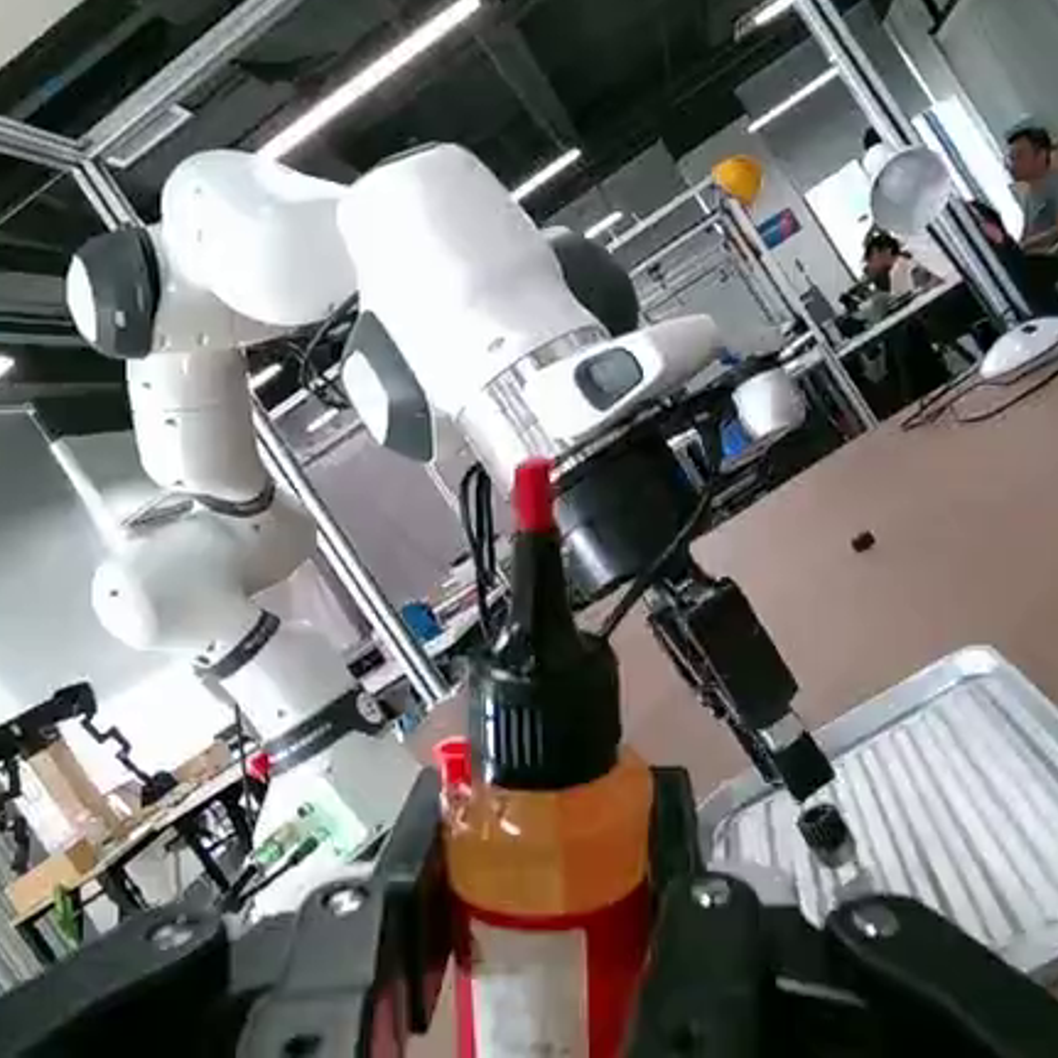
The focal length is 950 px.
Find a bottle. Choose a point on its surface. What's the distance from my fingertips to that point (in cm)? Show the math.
Where the fingertips would meet: at (560, 806), depth ≈ 15.6 cm
Bottle: at (551, 818), depth ≈ 12.1 cm
Ahead = object depth - fingertip depth = 12.1 - 15.6 = -3.5 cm
Right of the fingertips ≈ 0.1 cm
Down from the fingertips ≈ -1.0 cm
Total distance = sqrt(ahead^2 + right^2 + down^2) = sqrt((-3.5)^2 + 0.1^2 + (-1.0)^2) = 3.6 cm
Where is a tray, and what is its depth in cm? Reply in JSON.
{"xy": [988, 813], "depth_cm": 40.2}
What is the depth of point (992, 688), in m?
0.497
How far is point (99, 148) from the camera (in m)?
1.628
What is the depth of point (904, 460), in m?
1.172
